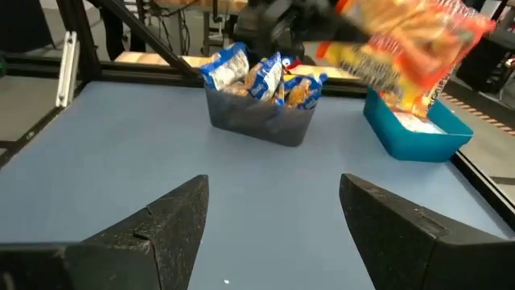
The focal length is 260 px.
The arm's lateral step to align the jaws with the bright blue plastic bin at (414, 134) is twenty-five centimetres to the right.
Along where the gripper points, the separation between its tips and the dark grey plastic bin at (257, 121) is thirty-four centimetres.
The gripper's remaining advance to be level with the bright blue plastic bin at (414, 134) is thirty centimetres.
